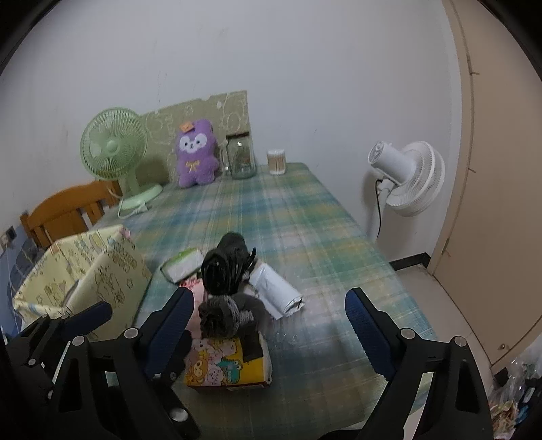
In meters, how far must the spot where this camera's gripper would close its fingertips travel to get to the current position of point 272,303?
0.078

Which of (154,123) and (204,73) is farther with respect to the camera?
(154,123)

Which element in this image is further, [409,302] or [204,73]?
[204,73]

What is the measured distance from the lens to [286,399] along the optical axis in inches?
5.49

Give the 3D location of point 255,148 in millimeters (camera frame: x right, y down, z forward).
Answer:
(-48, -296, 689)

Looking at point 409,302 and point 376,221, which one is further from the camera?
point 376,221

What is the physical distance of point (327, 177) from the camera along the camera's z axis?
0.773m

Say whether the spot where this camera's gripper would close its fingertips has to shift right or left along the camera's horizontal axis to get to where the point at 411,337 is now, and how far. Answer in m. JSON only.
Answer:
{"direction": "right", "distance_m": 0.054}

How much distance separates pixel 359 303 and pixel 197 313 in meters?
0.170

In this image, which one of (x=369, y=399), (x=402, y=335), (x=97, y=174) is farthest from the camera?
(x=97, y=174)

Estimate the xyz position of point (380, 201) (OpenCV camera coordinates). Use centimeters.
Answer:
(39.8, -11.2, 66.9)

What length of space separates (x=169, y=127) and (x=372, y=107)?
0.752 meters

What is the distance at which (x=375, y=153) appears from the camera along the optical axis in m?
0.594

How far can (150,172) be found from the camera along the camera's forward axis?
0.678m

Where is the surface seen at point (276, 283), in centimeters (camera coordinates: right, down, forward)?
(0.8, 5.0, 20.7)

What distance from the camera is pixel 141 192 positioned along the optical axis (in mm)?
610

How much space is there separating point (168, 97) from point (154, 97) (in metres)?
0.053

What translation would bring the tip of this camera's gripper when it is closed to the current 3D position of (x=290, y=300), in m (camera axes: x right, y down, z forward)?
(0.019, 0.028, 0.061)

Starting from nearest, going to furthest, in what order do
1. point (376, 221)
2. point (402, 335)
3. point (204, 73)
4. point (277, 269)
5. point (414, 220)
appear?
point (402, 335), point (277, 269), point (204, 73), point (376, 221), point (414, 220)

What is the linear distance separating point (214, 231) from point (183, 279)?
0.518 ft

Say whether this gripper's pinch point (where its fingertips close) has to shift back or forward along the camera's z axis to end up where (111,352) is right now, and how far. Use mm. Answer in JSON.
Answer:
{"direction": "back", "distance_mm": 79}

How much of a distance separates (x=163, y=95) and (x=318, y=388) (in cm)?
83.3

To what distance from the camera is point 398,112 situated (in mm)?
628

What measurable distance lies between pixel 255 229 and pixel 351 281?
7.62 inches

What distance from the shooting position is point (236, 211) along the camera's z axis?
441 millimetres

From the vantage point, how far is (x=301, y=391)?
0.145 m

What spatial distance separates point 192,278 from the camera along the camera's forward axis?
0.795ft
